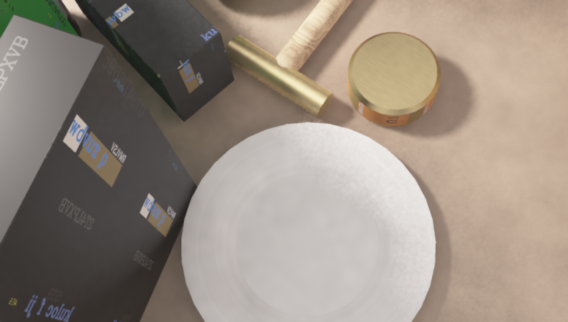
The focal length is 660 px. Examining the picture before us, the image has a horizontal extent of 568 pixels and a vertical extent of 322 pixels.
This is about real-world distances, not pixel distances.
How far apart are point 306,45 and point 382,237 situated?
0.19m

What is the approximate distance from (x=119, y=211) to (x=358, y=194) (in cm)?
23.4

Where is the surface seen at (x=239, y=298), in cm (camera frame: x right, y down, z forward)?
(-3.9, 11.9, 57.3)

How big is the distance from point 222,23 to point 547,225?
1.198ft

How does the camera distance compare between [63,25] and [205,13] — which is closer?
[63,25]

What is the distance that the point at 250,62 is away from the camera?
0.63 m

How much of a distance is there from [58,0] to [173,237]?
247 millimetres

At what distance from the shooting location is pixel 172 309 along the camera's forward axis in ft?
1.91

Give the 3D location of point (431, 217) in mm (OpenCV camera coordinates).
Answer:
(129, 49, 579)

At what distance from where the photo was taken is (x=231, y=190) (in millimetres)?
603

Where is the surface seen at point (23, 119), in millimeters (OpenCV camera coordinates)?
(-135, -21, 343)

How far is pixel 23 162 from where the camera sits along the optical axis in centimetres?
33.5

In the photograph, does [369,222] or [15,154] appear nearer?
[15,154]

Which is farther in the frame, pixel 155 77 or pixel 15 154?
pixel 155 77

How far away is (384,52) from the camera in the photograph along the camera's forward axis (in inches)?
24.06

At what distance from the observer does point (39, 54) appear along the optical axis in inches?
13.96

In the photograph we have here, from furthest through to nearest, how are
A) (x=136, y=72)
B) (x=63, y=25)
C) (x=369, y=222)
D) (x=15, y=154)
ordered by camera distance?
(x=136, y=72) > (x=369, y=222) > (x=63, y=25) > (x=15, y=154)

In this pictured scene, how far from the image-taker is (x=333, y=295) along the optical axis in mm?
574

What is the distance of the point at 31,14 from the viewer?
1.586ft

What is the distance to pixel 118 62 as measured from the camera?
0.66m

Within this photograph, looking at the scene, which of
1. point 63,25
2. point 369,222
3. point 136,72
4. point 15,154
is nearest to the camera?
point 15,154

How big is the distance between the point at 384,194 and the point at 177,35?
9.00 inches

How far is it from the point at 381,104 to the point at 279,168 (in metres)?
0.11
